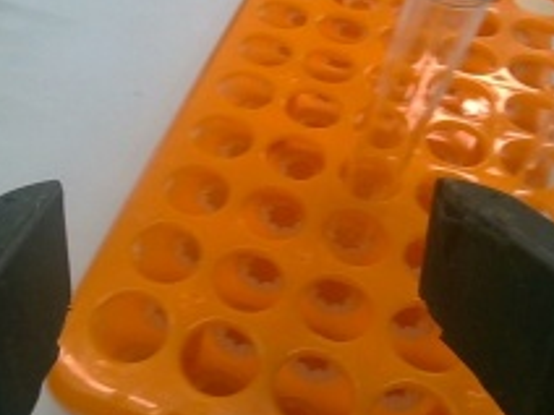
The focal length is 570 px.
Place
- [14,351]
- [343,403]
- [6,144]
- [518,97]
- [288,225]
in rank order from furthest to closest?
[6,144] > [518,97] > [288,225] > [343,403] > [14,351]

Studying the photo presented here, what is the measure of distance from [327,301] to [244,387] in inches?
1.25

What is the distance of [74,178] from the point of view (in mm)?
219

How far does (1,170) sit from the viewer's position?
21.7 centimetres

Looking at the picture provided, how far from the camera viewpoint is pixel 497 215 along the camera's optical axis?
8.9 centimetres

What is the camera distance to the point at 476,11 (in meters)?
0.11

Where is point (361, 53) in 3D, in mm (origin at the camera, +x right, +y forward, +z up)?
(29, 204, 54)

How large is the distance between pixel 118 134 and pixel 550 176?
6.27 inches

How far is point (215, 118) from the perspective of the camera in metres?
0.18

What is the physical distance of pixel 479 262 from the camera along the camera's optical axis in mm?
87

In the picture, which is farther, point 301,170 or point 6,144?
point 6,144

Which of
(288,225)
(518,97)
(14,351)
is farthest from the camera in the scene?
(518,97)

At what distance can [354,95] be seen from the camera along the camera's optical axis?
19.0 centimetres

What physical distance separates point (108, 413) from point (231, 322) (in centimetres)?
3.5

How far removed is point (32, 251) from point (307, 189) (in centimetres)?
9.5

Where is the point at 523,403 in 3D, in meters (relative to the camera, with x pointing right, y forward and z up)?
(0.032, 0.078, -0.026)

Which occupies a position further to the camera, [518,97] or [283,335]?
[518,97]

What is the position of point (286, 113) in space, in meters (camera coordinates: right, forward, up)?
(0.002, 0.182, 0.029)

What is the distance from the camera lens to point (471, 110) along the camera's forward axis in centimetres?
19.3

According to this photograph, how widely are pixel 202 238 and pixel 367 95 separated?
0.08 m

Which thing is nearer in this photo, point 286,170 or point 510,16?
point 286,170

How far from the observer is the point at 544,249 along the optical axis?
3.10 inches

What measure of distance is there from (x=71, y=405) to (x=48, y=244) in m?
0.06
